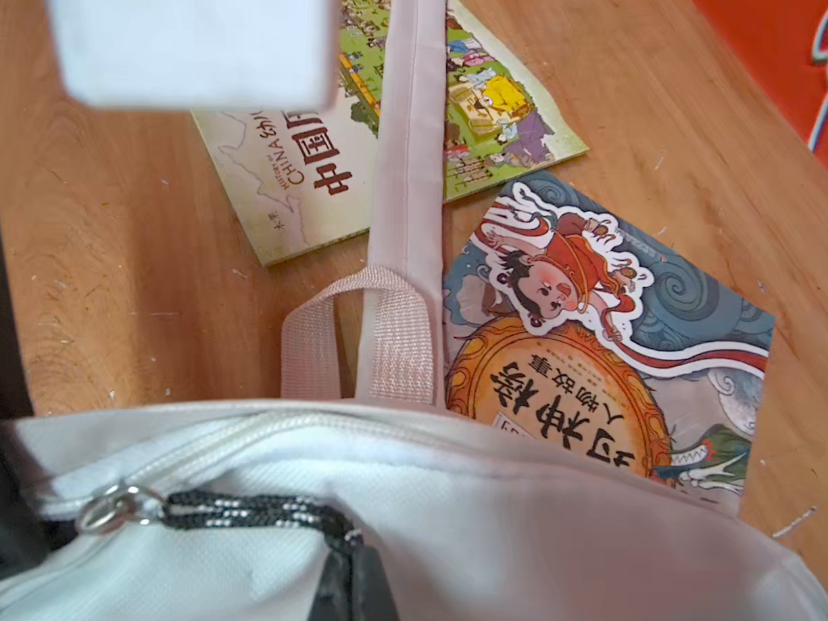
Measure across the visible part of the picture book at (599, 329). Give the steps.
Physical size ~ 18.1 cm
Opposite edges: (446, 274), (761, 387)
Size in the image = sqrt((761 - 446)**2 + (387 - 274)**2) = 335 px
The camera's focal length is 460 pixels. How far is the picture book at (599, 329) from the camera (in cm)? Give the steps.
Distance from the camera = focal length * physical size / size in the image = 460 * 18.1 / 335 = 24.9 cm
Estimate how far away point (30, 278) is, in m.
0.21
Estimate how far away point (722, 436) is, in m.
0.23
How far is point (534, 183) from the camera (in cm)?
28.6
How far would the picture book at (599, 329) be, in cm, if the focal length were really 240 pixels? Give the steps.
Distance from the camera = focal length * physical size / size in the image = 240 * 18.1 / 335 = 13.0 cm
